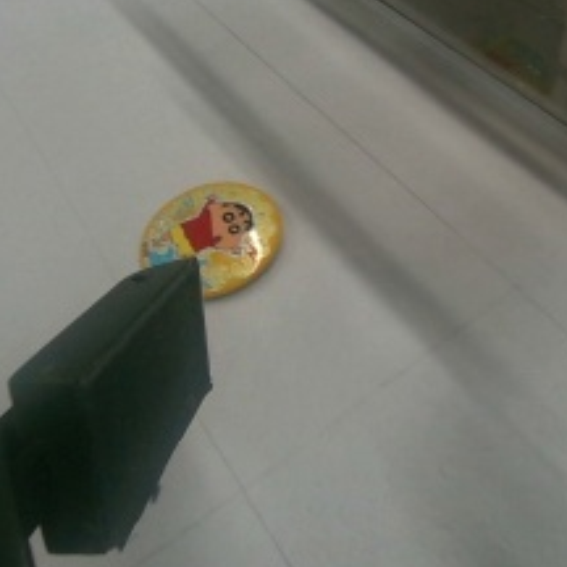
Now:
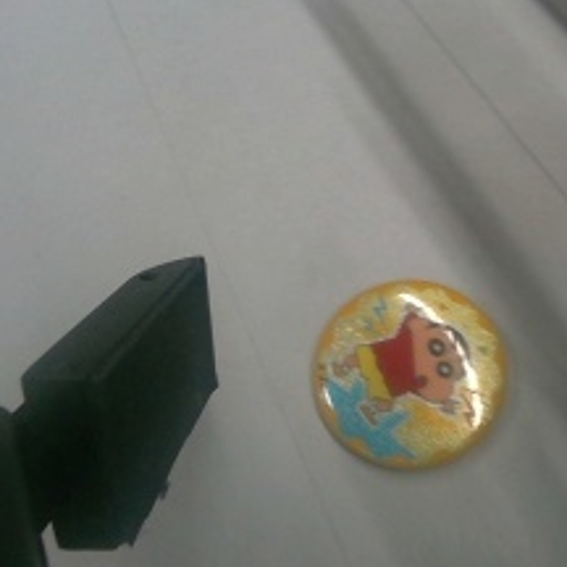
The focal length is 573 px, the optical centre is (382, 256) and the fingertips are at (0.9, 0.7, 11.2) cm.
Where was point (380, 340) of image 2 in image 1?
[187, 219]
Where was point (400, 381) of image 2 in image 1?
[202, 242]
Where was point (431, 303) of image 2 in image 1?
[225, 191]
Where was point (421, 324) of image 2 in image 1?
[218, 205]
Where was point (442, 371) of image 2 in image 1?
[232, 230]
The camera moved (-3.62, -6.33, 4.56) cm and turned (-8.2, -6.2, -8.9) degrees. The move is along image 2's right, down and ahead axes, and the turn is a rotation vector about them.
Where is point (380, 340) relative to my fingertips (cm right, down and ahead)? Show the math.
Same point in image 1: (187, 219)
Lens distortion: small
Corrected for the turn = (187, 219) rotated by (8.2, 6.2, 8.9) degrees = (264, 113)
Parallax in y = 113 - 340 = -227 px
Pixels from centre = 113 - 256 = -143 px
Depth = (focal length * move down - pixels from centre * move ahead) / parallax = (573 * (-6.33) - (-143) * 4.56) / (-227) = (-3627.09 - (-652.08)) / (-227) = -2975.01 / (-227) = 13.1 cm
Right of the camera = (x - centre x) * depth / focal length = (380 - 382) * 13.1 / 573 = 0.0 cm
Down from the camera = (y - centre y) * depth / focal length = (340 - 256) * 13.1 / 573 = 1.9 cm
From the fingertips = (right, down, depth) - fingertips = (0.0, 1.9, 13.1) - (0.9, 0.7, 11.2) = (-0.9, 1.2, 1.9) cm
Between the fingers? maybe
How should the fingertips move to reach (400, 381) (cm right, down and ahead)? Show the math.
Same point in image 1: (202, 242)
Lens distortion: small
Corrected for the turn = (202, 242) rotated by (8.2, 6.2, 8.9) degrees = (276, 138)
Parallax in y = 138 - 381 = -243 px
Pixels from centre = 138 - 256 = -118 px
Depth = (focal length * move down - pixels from centre * move ahead) / parallax = (573 * (-6.33) - (-118) * 4.56) / (-243) = (-3627.09 - (-538.08)) / (-243) = -3089.01 / (-243) = 12.7 cm
Right of the camera = (x - centre x) * depth / focal length = (400 - 382) * 12.7 / 573 = 0.4 cm
Down from the camera = (y - centre y) * depth / focal length = (381 - 256) * 12.7 / 573 = 2.8 cm
From the fingertips = (right, down, depth) - fingertips = (0.4, 2.8, 12.7) - (0.9, 0.7, 11.2) = (-0.5, 2.1, 1.5) cm
Between the fingers? no
